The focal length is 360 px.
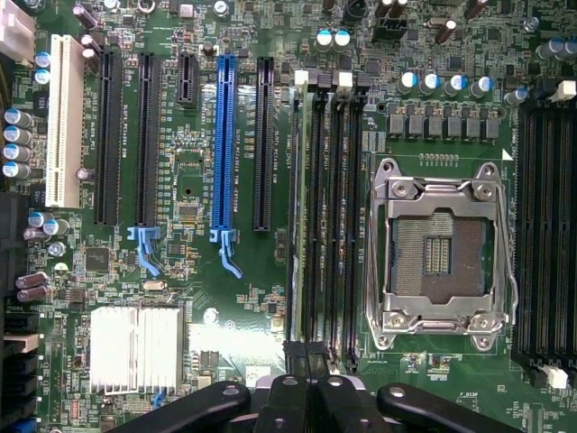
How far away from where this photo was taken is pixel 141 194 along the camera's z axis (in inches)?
7.28

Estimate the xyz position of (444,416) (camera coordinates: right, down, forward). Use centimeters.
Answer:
(3.8, 4.7, 8.4)

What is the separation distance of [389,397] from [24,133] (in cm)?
20.9

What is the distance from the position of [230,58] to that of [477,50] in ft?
0.445

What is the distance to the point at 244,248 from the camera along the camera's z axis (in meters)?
0.190

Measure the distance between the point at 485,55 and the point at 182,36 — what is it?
0.547ft

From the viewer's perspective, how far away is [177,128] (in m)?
0.190

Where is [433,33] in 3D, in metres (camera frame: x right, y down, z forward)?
(0.080, -0.103, 0.194)

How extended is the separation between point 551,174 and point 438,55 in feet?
0.295

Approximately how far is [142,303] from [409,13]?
0.214m

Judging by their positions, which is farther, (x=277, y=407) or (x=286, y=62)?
(x=286, y=62)

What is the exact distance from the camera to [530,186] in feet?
0.631

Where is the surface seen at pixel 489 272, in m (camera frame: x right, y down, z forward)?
(0.109, 0.028, 0.191)

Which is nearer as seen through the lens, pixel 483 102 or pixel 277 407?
pixel 277 407

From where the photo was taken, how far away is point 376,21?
188mm

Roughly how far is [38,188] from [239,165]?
0.105 m

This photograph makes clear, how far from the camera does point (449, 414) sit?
85mm

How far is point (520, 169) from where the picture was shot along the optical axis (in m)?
0.193

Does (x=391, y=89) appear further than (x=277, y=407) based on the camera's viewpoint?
Yes

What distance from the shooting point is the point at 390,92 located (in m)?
0.193

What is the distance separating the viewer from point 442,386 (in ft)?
0.633
